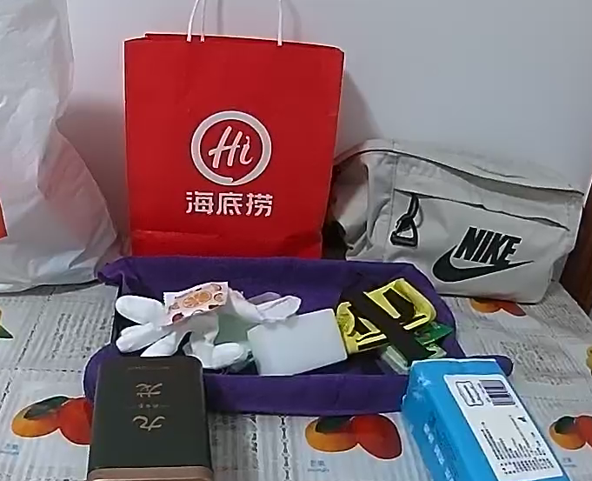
Input: Let me know the depth of the point at (221, 91). Give it in cm. Answer in a sentence.
Output: The depth is 54.6 centimeters.
Input: nearer the camera? the point at (126, 330) or the point at (412, 116)
Answer in a sentence.
Output: I'd say the point at (126, 330).
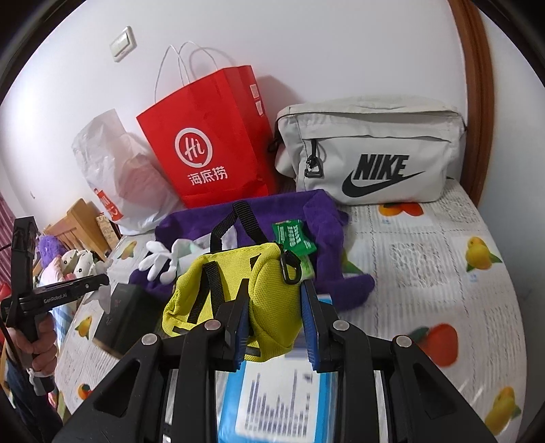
Input: Let me know the depth of the point at (270, 239). Give it in cm. Answer in a sentence.
Output: The depth is 34.0 centimeters.
Input: nearer the camera? the point at (235, 373) or the point at (188, 160)
Answer in a sentence.
Output: I'd say the point at (235, 373).
